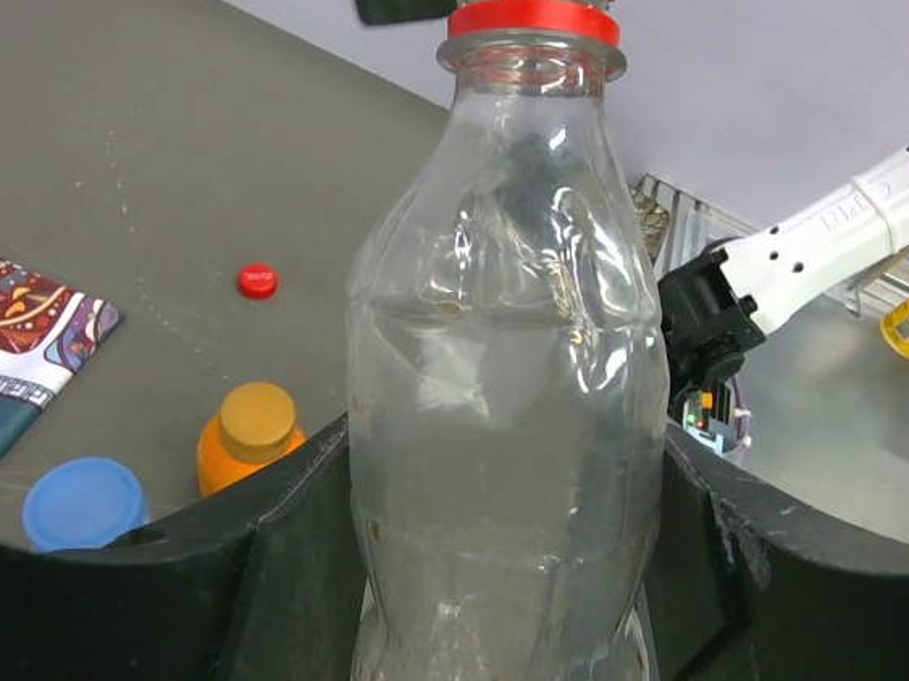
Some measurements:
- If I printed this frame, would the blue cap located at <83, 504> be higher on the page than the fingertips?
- no
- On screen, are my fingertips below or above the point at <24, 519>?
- above
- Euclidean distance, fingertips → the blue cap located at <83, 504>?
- 14.2 centimeters
